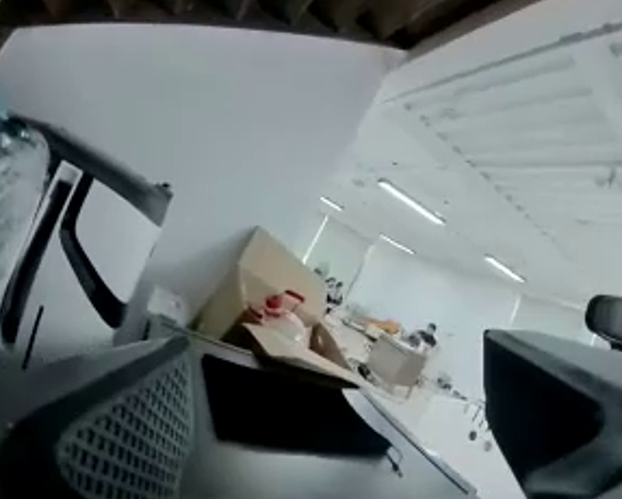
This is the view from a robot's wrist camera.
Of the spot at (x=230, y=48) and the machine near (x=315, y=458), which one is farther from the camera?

It would be the spot at (x=230, y=48).

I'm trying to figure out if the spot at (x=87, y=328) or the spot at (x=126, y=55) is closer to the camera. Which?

That would be the spot at (x=87, y=328).

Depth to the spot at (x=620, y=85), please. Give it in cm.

Close to 109 centimetres.

